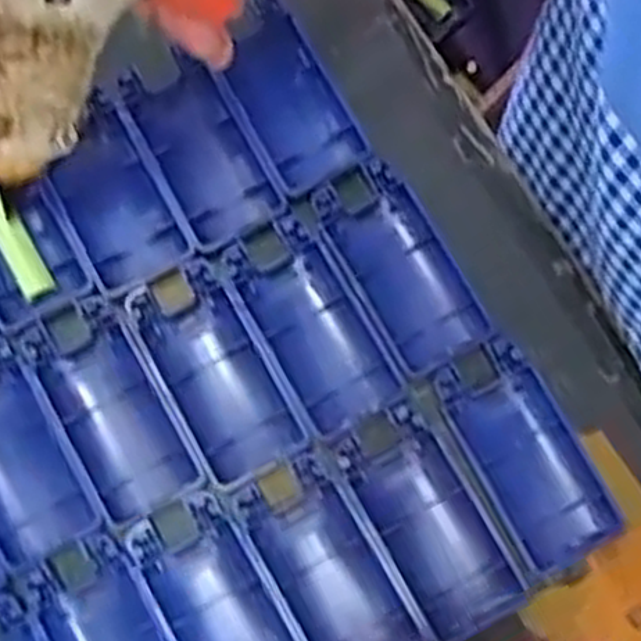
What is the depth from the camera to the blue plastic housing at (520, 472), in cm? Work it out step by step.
Edge pixels: (463, 352), (583, 558)
Real size across the view ≈ 10.1 cm
Size in the image = √((583 - 463)² + (558 - 352)²) = 238 px
Focal length ≈ 1050 px
Distance = focal length × real size / size in the image = 1050 × 10.1 / 238 = 44.6 cm
